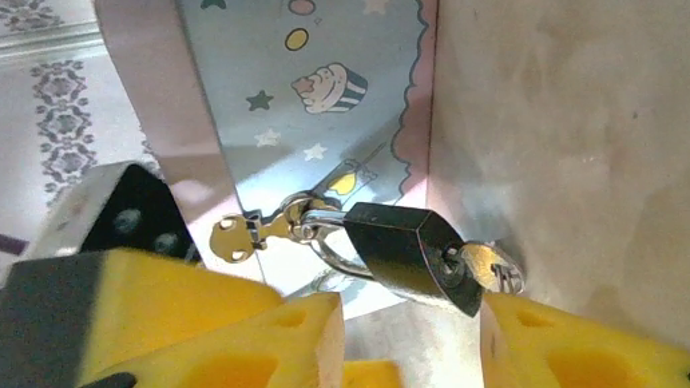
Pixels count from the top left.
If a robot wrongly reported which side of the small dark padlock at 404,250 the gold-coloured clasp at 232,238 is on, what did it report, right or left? Right
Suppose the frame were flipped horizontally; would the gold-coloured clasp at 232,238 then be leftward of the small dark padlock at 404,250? No
